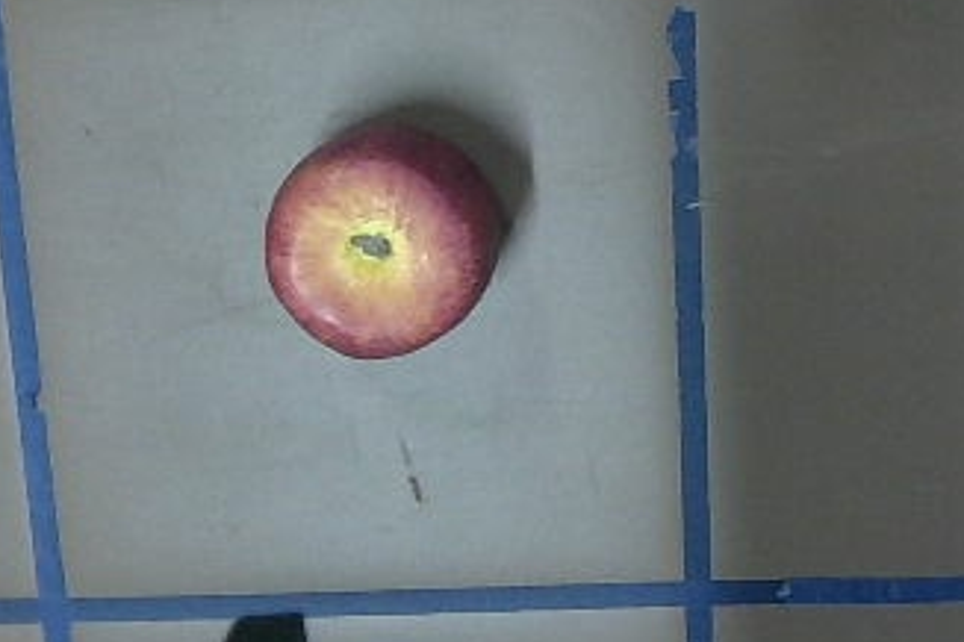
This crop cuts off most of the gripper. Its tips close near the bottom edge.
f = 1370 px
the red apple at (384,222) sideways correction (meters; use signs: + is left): 0.08
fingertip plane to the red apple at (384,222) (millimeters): 260
